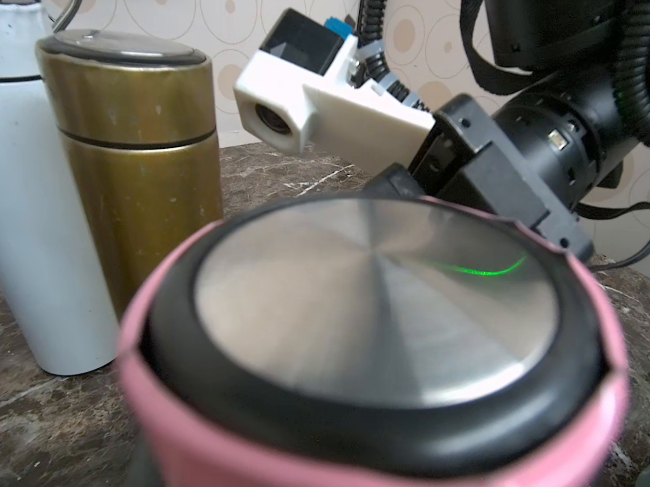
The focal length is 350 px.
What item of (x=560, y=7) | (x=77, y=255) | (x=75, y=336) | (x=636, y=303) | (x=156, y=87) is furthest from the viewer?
(x=636, y=303)

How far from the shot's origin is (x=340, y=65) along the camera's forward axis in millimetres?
148

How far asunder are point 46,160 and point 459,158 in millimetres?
215

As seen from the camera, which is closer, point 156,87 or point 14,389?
point 156,87

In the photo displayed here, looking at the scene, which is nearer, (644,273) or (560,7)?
(560,7)

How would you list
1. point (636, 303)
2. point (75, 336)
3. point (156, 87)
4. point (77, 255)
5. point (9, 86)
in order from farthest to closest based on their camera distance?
1. point (636, 303)
2. point (75, 336)
3. point (77, 255)
4. point (9, 86)
5. point (156, 87)

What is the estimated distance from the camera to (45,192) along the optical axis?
21.0cm

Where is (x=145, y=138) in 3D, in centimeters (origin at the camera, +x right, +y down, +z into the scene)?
(-7.0, -3.9, 14.8)

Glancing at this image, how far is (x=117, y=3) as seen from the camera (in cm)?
53.0

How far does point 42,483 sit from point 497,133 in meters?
0.30

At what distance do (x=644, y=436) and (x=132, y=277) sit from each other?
0.41 metres

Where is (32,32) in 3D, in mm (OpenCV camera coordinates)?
(-138, -94, 185)

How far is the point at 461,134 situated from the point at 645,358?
43.0cm

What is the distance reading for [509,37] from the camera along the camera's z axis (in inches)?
5.01

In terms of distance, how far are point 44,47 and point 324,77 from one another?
0.10 m

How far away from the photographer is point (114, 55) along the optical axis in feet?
0.45

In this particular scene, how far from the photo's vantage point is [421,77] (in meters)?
0.76

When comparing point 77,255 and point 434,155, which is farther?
point 77,255

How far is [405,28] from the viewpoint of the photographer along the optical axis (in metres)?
0.75

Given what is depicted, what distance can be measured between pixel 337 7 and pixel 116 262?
29.71 inches

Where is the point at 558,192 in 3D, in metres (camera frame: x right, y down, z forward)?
(0.081, -0.016, 0.115)

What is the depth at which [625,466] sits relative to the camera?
9.82 inches

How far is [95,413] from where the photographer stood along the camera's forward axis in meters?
0.26
